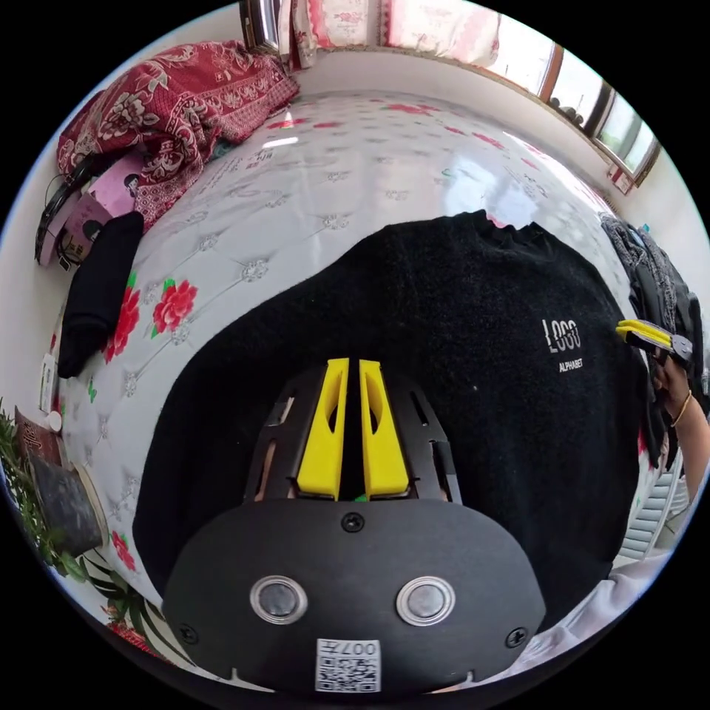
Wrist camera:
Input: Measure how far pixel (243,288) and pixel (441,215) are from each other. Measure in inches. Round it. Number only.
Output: 11
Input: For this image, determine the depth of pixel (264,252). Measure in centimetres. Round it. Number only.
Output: 22
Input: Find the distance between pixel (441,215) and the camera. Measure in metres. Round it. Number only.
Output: 0.25
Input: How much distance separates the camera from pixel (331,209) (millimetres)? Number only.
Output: 245
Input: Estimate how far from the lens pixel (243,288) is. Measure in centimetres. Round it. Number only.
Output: 21
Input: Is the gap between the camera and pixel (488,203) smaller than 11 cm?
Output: No.
